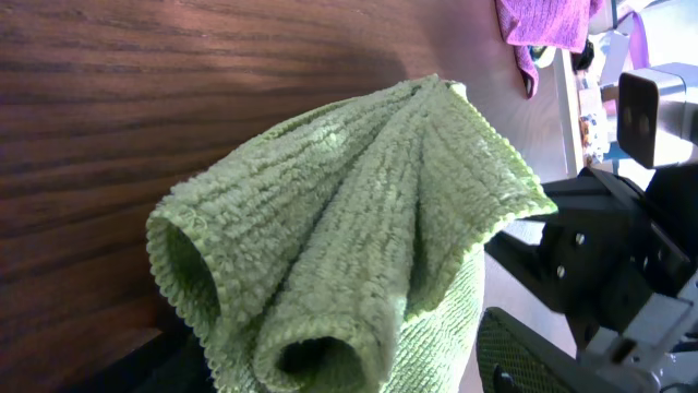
Q1. What is the distance that the fingertips are from the green cloth at (316, 241)?
A1. 1.0 inches

Q2. What's the straight-line gap from fingertip to the purple cloth at (539, 22)?
A2. 16.4 inches

